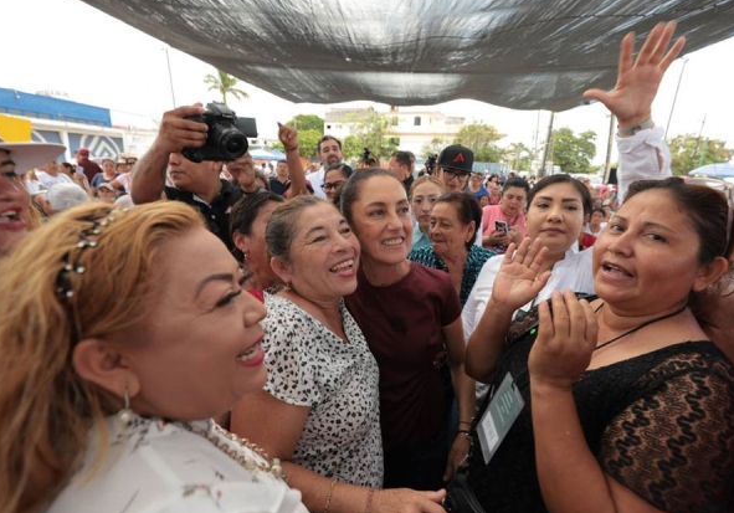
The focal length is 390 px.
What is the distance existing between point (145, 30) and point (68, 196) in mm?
1749

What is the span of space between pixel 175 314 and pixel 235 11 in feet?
10.9

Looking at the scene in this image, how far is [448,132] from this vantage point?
62023 mm

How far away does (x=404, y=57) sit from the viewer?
4.32m

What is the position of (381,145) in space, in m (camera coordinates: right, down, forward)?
(1.75, -13.05, 46.13)

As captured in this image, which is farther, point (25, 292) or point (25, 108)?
point (25, 108)

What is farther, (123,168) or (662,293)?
(123,168)

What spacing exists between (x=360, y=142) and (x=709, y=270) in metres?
46.6

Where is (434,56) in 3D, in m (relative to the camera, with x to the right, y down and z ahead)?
(0.72, -2.16, 4.22)

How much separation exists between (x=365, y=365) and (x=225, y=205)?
1956 mm

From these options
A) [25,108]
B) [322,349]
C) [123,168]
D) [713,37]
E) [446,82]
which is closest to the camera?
[322,349]

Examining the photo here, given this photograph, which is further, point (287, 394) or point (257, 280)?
point (257, 280)

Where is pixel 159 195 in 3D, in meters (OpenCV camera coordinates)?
(-1.20, -0.35, 2.26)

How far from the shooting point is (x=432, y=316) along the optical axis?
6.11 feet

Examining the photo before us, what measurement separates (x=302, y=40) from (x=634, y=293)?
146 inches

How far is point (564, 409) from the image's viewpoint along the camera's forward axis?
1.06 meters

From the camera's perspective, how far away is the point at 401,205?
6.30 feet

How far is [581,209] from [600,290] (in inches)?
46.6

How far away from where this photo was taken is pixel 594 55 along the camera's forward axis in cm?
383

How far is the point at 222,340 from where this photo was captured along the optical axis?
78 cm

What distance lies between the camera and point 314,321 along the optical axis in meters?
1.43

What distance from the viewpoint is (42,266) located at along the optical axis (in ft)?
2.17

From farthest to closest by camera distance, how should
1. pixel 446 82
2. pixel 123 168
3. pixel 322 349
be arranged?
pixel 123 168 → pixel 446 82 → pixel 322 349
